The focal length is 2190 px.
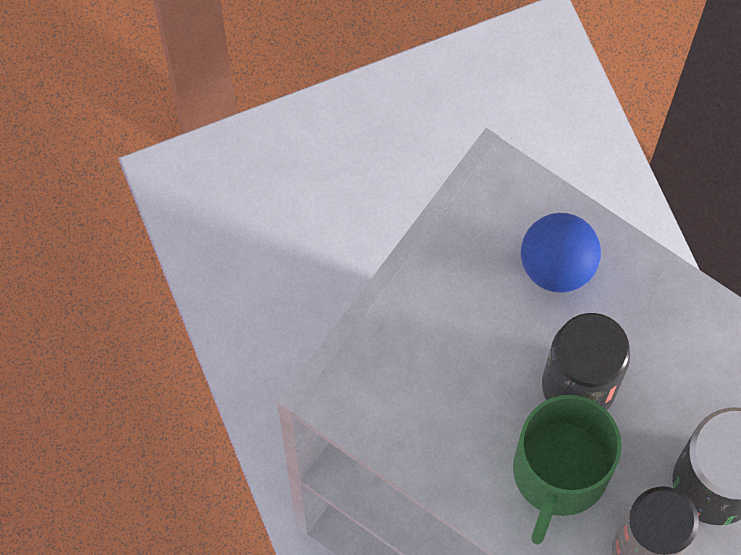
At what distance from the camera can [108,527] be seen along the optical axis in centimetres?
320.2

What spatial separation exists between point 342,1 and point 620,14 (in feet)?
1.445

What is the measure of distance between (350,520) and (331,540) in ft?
0.097

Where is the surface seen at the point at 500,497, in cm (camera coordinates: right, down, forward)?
(10.7, 18.2, 180.7)

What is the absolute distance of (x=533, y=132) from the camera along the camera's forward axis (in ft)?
8.164

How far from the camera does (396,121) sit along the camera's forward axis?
2.493 meters

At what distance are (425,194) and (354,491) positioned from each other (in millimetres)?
495

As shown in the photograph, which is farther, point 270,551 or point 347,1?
point 347,1

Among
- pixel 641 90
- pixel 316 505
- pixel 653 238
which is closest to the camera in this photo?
pixel 316 505

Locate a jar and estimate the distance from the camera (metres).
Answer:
[587,359], 1.723 metres

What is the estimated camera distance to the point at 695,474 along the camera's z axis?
5.598ft

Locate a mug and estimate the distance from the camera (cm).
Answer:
[565, 457], 181.3 cm

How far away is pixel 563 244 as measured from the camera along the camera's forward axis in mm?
1804

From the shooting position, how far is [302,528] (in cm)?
231.4

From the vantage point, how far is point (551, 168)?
2475 millimetres

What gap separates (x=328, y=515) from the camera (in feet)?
7.659

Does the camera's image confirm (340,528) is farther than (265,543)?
No

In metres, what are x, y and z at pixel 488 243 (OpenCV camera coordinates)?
(0.102, -0.030, 1.876)

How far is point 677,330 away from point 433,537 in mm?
353
